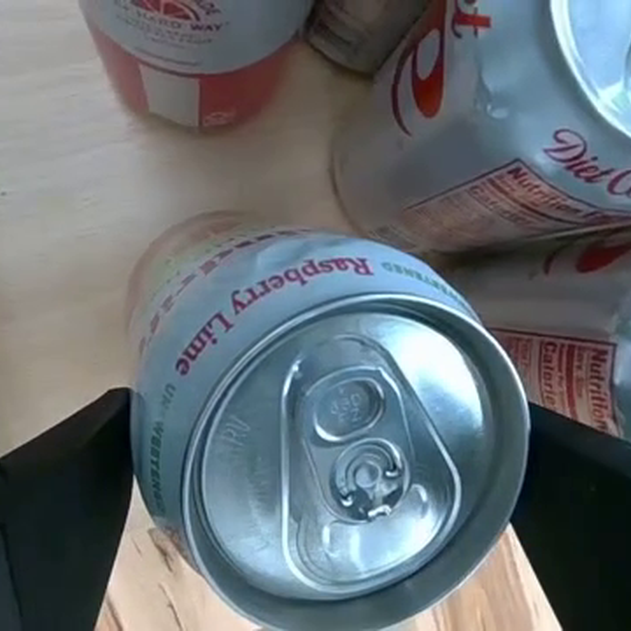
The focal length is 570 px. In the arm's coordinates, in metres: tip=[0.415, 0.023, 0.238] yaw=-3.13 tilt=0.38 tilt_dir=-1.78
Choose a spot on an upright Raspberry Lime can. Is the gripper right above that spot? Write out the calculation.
Upright Raspberry Lime can: pixel (325, 437)
Where the gripper would land: (327, 411)
Gap right in the image ≈ -0.005 m
Gap up in the image ≈ 0.000 m
Image right, in the arm's axes = (cos(yaw), sin(yaw)) = (cos(-3.13), sin(-3.13)) = (-1.000, -0.012)
Image up, in the arm's axes = (-sin(yaw), cos(yaw)) = (0.012, -1.000)
Move = gap right × image right + gap up × image up = -0.005 × (-1.000, -0.012) + 0.000 × (0.012, -1.000) = (0.005, 0.000) m
New position = tip + move = (0.415, 0.023) + (0.005, 0.000) = (0.420, 0.023) m
Distance to move = √(0.005² + 0.000²) = 0.005 m
Lined up (within 0.02 m)? 0.005 < 0.02, so yes
